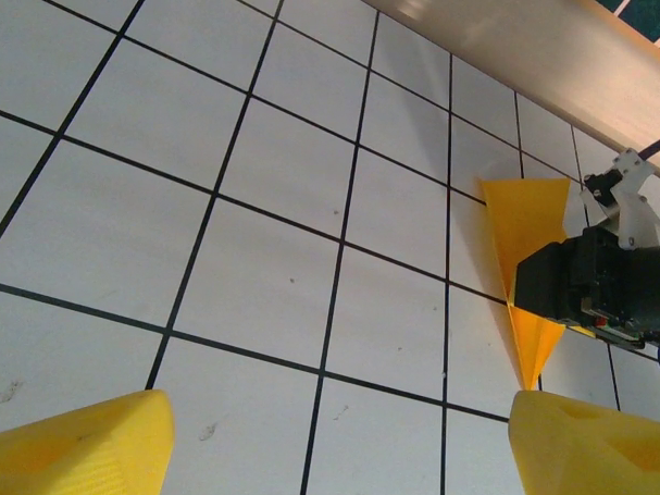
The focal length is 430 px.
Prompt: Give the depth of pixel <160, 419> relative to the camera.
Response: about 8.8 cm

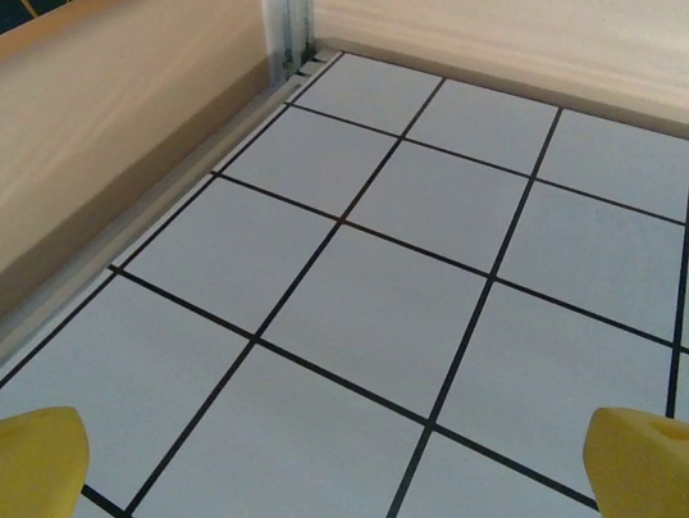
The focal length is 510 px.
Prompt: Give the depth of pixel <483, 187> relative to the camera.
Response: about 35.2 cm

